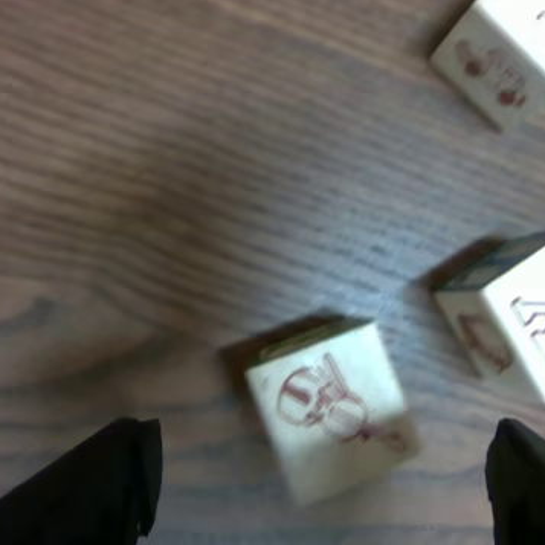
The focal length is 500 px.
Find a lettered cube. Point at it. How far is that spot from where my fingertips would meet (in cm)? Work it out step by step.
Where the fingertips would meet: at (302, 446), depth ≈ 9.5 cm
Lettered cube: at (324, 385), depth ≈ 10.4 cm
Forward = object depth - fingertip depth = 10.4 - 9.5 = 0.9 cm
Right of the fingertips ≈ 0.5 cm
Down from the fingertips ≈ -1.0 cm
Distance = sqrt(forward^2 + right^2 + down^2) = sqrt(0.9^2 + 0.5^2 + (-1.0)^2) = 1.4 cm
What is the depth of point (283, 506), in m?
0.132
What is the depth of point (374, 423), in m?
0.105
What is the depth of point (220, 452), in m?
0.131
